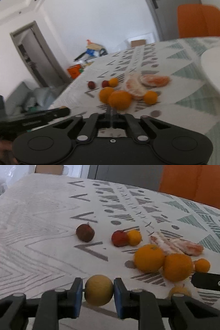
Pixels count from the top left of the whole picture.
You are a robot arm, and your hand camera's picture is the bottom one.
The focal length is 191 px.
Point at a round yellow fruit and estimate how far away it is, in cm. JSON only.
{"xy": [98, 293], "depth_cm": 13.0}
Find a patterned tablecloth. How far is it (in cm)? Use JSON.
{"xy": [19, 245], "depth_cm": 22.5}
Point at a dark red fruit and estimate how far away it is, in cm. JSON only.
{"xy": [85, 233], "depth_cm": 25.4}
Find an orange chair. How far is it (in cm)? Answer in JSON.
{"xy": [196, 179], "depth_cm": 79.4}
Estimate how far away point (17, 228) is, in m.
0.252
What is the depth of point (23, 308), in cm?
8.6
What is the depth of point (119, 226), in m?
0.306
